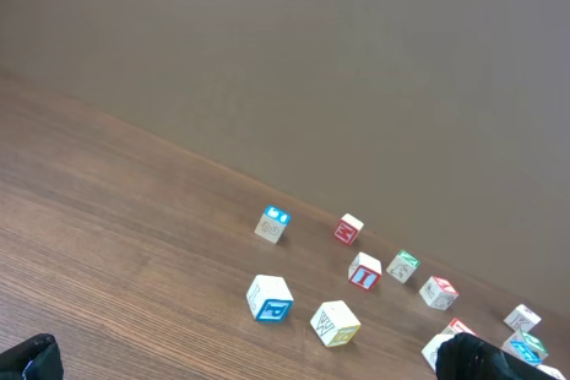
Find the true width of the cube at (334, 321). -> About 3.9 centimeters, judging by the image.
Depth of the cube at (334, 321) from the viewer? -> Somewhere near 36.7 centimeters.
